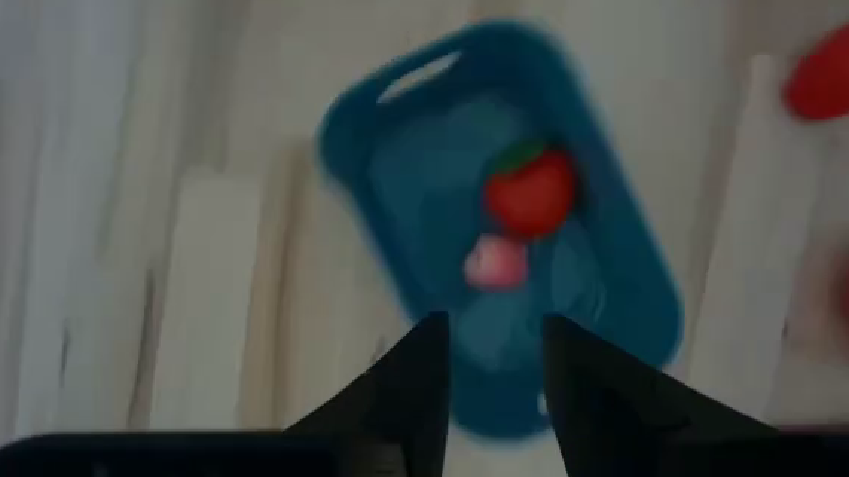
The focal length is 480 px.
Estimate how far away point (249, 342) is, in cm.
24.7
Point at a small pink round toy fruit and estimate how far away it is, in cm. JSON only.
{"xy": [495, 265], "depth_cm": 22.3}
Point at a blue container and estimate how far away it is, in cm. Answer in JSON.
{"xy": [412, 141], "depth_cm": 23.6}
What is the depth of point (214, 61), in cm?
23.4
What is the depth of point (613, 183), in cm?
20.2
